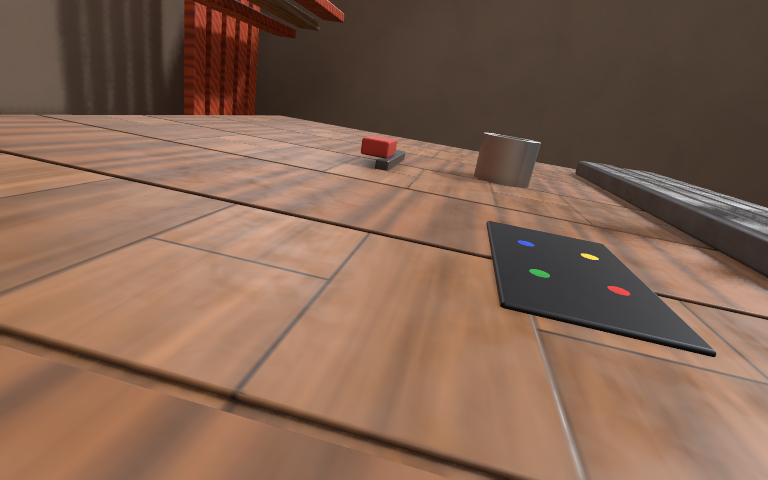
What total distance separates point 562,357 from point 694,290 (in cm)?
22.9

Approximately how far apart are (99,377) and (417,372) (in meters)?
0.126

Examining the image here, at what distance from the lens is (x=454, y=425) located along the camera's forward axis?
0.509ft

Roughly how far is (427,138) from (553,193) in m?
2.288

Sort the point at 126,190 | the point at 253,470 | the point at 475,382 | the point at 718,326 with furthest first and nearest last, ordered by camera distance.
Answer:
1. the point at 126,190
2. the point at 718,326
3. the point at 475,382
4. the point at 253,470

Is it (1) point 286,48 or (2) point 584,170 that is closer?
(2) point 584,170

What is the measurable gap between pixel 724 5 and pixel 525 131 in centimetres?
129.2

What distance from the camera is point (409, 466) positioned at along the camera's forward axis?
0.441ft

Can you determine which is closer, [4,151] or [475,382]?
[475,382]

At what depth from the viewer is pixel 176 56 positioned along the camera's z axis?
8.090ft

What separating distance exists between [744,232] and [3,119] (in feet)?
3.307

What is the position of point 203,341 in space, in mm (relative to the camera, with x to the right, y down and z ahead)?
(-80, 45, 179)

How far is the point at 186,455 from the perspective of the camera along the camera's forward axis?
0.125 m

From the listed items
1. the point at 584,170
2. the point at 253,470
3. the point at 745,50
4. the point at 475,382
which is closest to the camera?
the point at 253,470

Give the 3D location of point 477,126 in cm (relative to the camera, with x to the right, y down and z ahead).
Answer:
(66.7, -81.0, 287.2)

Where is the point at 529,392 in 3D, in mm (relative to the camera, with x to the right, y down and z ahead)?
(66, 69, 182)

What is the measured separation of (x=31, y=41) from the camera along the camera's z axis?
5.444 feet

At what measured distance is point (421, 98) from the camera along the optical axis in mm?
2892

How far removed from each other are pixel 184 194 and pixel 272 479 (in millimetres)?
324

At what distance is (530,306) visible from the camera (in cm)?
26.0

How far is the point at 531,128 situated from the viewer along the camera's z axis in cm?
280.6

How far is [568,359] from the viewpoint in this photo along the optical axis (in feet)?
0.702
